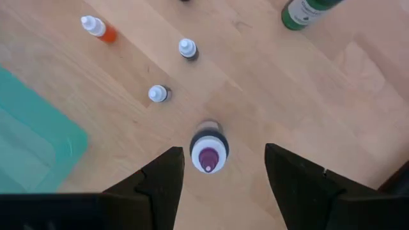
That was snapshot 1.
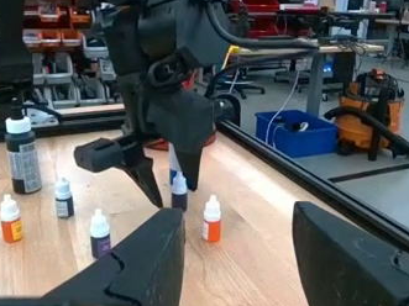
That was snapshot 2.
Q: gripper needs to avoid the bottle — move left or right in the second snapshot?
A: Right
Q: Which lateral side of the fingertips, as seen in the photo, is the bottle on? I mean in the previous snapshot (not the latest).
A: Left
